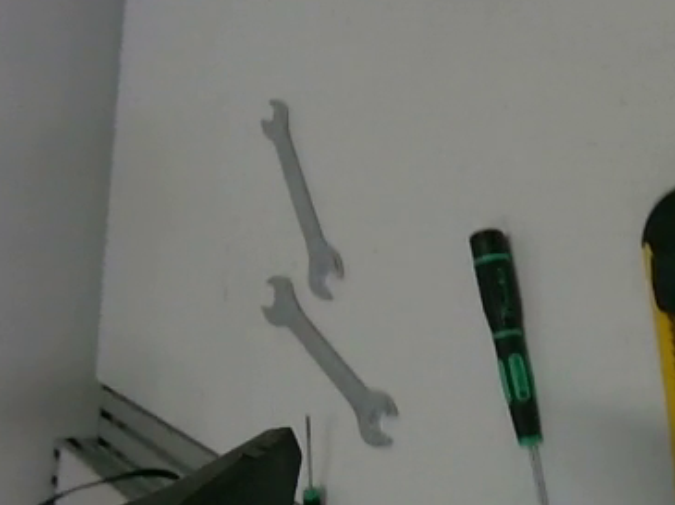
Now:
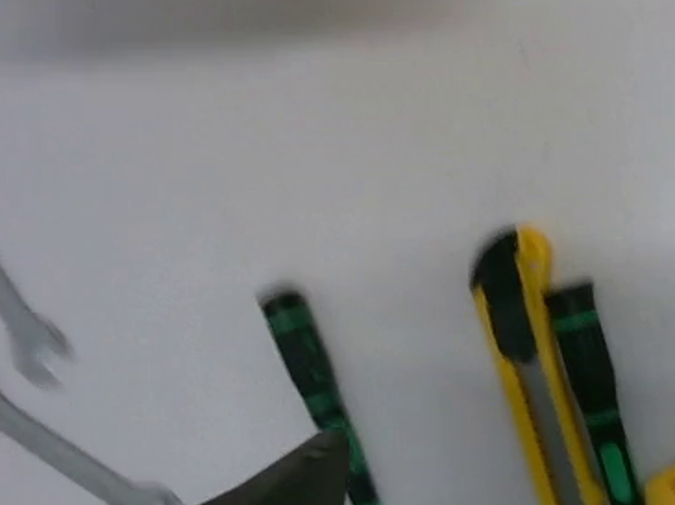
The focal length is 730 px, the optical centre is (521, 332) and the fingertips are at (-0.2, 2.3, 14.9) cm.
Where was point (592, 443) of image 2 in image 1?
out of view
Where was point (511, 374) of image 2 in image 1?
[666, 328]
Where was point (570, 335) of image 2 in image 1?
out of view
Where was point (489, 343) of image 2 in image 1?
[649, 296]
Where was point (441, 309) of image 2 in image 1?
[616, 263]
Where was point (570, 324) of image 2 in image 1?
out of view
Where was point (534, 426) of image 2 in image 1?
out of view
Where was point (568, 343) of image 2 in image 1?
out of view
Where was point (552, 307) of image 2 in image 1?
out of view
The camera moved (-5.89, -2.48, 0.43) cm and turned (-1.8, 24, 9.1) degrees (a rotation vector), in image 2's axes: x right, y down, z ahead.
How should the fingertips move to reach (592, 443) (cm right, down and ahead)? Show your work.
Same point in image 1: out of view, so can't triangulate
Depth ≈ 25.8 cm
Right of the camera = (x - centre x) * depth / focal length = (592 - 521) * 25.8 / 730 = 2.5 cm
Down from the camera = (y - centre y) * depth / focal length = (443 - 332) * 25.8 / 730 = 3.9 cm
From the fingertips = (right, down, depth) - fingertips = (2.5, 3.9, 25.8) - (-0.2, 2.3, 14.9) = (2.7, 1.6, 10.9) cm
Would closing now pinch that exact spot? no
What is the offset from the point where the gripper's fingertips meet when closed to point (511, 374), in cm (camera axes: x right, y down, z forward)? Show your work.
Same point in image 1: (666, 328)
Lens distortion: small
Without the rotation = (666, 328) rotated by (1.8, -24, -9.1) degrees = (353, 306)
Parallax in x = 353 - 511 = -158 px
Pixels from centre = 353 - 521 = -168 px
Depth = (focal length * move right - pixels from centre * move ahead) / parallax = (730 * (-5.89) - (-168) * 0.43) / (-158) = (-4299.7 - (-72.24)) / (-158) = -4227.46 / (-158) = 26.8 cm
Right of the camera = (x - centre x) * depth / focal length = (511 - 521) * 26.8 / 730 = -0.4 cm
Down from the camera = (y - centre y) * depth / focal length = (374 - 332) * 26.8 / 730 = 1.5 cm
From the fingertips = (right, down, depth) - fingertips = (-0.4, 1.5, 26.8) - (-0.2, 2.3, 14.9) = (-0.2, -0.8, 11.9) cm
Would closing now pinch that exact spot? no
